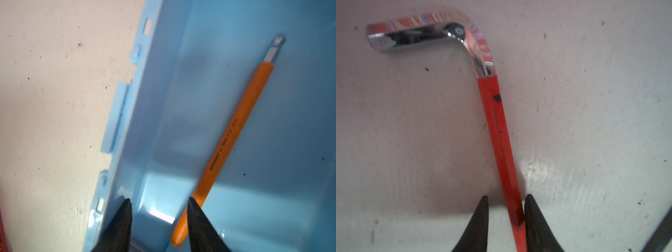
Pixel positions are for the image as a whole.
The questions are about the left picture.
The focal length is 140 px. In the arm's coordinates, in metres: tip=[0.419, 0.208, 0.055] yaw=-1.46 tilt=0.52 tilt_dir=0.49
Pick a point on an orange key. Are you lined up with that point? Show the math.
Orange key: pixel (231, 130)
Spot straight below the gripper: (163, 183)
Gap right in the image ≈ 0.057 m
Gap up in the image ≈ 0.046 m
Image right, in the arm's axes = (cos(yaw), sin(yaw)) = (cos(-1.46), sin(-1.46)) = (0.111, -0.994)
Image up, in the arm's axes = (-sin(yaw), cos(yaw)) = (0.994, 0.111)
Move = gap right × image right + gap up × image up = 0.057 × (0.111, -0.994) + 0.046 × (0.994, 0.111) = (0.052, -0.052) m
New position = tip + move = (0.419, 0.208) + (0.052, -0.052) = (0.471, 0.156) m
Length of the move = √(0.052² + (-0.052)²) = 0.074 m
Lined up (within 0.02 m)? 0.074 ≥ 0.02, so no
